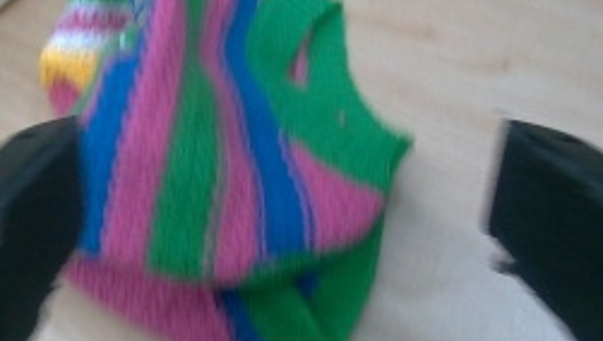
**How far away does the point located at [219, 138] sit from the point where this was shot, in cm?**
15.4 cm.

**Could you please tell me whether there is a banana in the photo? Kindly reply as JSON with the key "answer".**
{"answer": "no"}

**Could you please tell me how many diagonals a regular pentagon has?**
Five diagonals

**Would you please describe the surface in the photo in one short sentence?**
It is a pale, light-coloured surface that looks like wood.

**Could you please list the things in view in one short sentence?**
There is a striped, colourful knitted fabric item between two dark gripper fingers.

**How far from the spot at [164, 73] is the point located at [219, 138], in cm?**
2.5 cm.

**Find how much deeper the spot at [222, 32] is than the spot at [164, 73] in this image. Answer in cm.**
4.3 cm.

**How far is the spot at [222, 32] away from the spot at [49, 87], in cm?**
7.3 cm.

